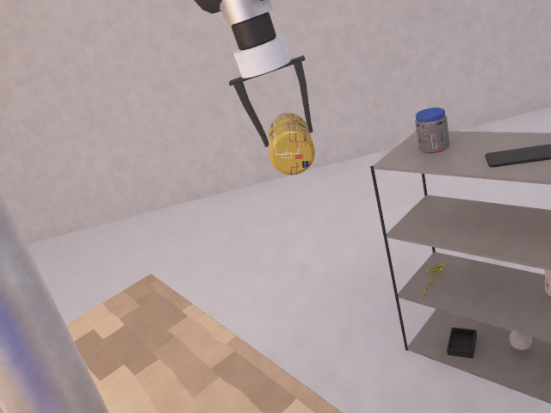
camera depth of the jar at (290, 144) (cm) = 76.0
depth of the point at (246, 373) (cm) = 81.5
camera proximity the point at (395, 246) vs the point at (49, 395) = point at (49, 395)
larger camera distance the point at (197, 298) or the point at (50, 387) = point at (197, 298)
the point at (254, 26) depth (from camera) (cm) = 72.5
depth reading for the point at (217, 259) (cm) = 262.5
